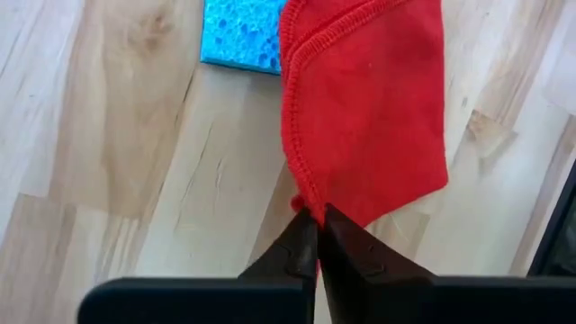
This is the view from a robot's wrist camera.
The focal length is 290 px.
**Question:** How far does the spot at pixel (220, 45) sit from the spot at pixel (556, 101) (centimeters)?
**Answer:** Roughly 19.0 centimeters

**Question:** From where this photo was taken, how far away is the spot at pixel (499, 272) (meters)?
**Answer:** Roughly 0.179 meters

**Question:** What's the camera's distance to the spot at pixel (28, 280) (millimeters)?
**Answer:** Roughly 102 millimeters

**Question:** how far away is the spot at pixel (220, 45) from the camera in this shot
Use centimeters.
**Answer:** Roughly 9.7 centimeters

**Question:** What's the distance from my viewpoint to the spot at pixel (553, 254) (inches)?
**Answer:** Roughly 7.5 inches

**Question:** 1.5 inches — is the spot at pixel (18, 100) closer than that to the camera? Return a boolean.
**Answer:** False

